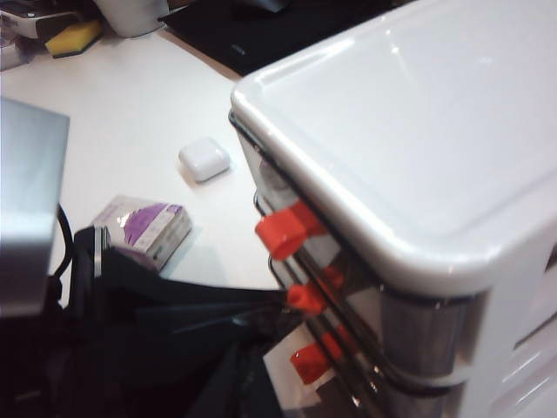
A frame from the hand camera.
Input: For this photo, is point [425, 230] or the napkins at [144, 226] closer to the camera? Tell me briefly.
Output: Closer: point [425, 230]
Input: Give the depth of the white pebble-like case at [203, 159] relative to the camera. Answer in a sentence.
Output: I'd say 15.3 inches.
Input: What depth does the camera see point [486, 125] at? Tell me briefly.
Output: Around 4.7 inches.
